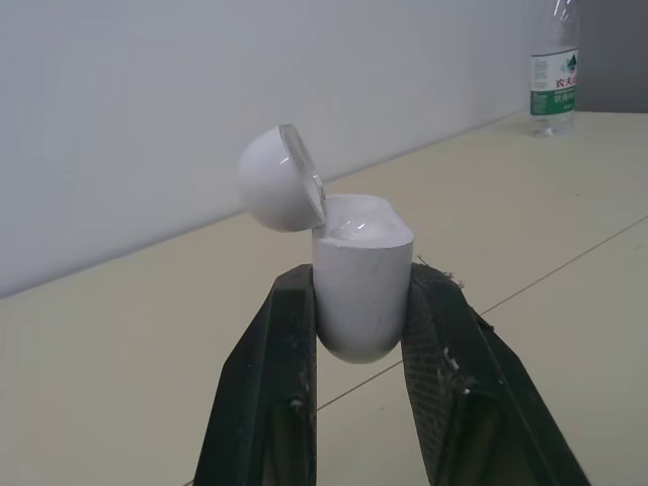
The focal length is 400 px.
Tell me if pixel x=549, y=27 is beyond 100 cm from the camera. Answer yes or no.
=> no
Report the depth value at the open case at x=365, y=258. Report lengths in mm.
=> about 74 mm
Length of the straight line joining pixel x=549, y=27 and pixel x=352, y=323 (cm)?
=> about 73.0 cm
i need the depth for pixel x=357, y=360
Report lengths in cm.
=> about 8.3 cm
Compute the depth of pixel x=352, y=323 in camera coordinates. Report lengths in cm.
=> about 7.9 cm
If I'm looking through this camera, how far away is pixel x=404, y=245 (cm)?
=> about 7.6 cm
